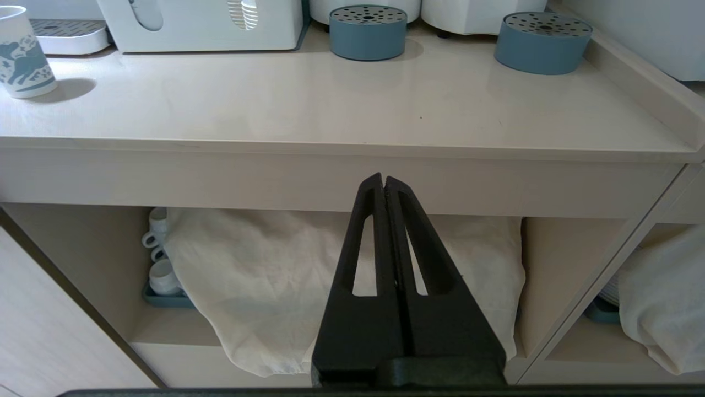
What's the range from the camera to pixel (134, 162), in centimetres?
39.6 cm.
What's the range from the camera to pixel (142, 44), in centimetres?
54.1 cm.
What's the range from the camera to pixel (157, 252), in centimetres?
76.4 cm.
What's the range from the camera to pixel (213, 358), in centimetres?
74.4 cm.
